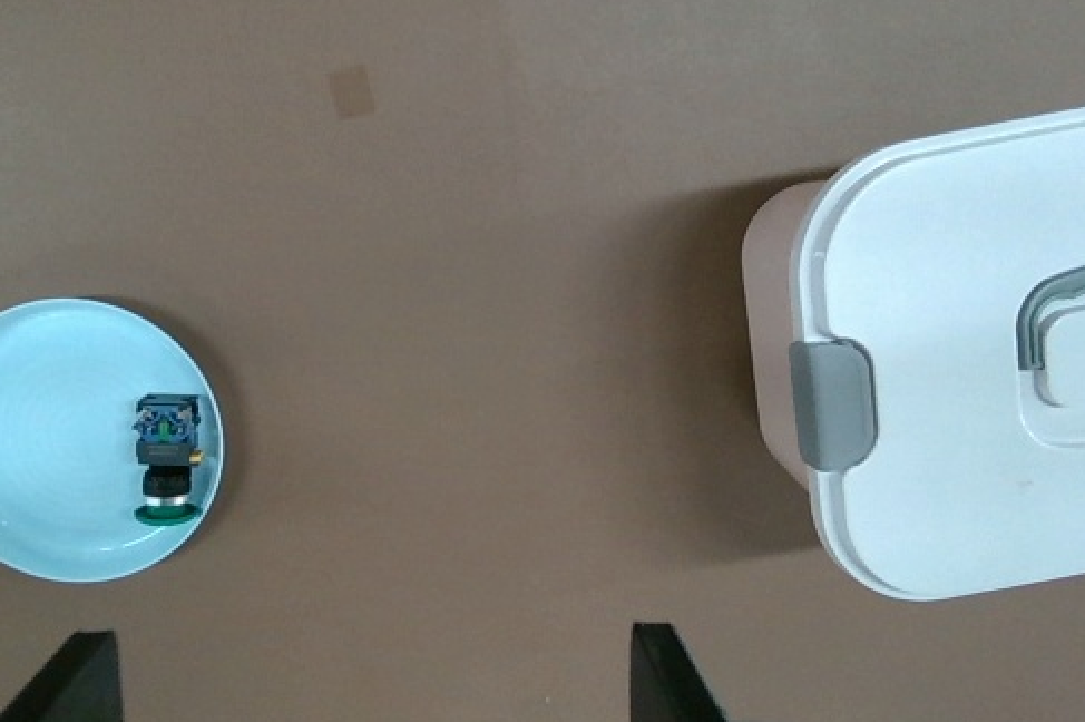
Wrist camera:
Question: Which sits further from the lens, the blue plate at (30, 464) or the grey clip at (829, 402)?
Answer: The blue plate.

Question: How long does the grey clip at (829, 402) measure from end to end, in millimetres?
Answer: 67 mm.

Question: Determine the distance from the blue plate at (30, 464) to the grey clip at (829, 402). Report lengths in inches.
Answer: 18.6 in.

